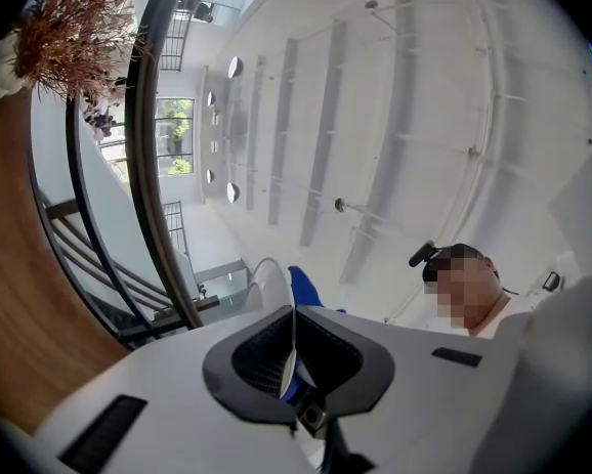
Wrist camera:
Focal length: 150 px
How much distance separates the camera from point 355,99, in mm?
2087 mm
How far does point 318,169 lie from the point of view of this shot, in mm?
3040 mm
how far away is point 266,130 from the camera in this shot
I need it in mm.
3800 mm
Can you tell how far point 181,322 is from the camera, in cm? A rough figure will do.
55 cm
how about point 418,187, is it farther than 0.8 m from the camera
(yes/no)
Yes
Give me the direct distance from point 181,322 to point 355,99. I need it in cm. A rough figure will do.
357 cm
